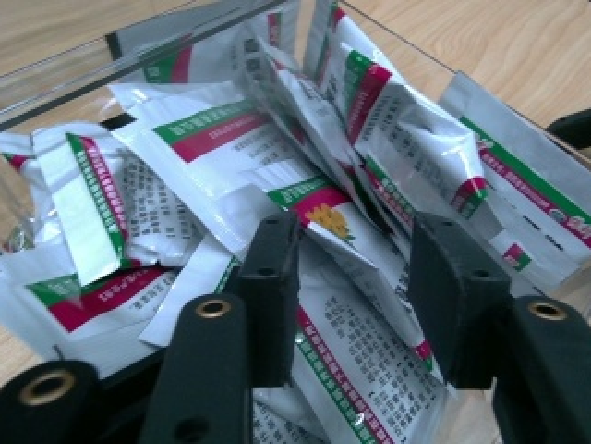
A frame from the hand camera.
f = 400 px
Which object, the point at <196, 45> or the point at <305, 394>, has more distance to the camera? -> The point at <196, 45>
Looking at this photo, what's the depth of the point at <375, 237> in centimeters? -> Roughly 13.4 centimeters
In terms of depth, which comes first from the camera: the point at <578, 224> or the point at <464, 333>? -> The point at <464, 333>
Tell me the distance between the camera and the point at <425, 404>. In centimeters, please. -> Roughly 11.0 centimeters
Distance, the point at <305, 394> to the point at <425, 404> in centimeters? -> Roughly 3.9 centimeters
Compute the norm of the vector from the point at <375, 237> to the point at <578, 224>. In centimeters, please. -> Roughly 6.1 centimeters
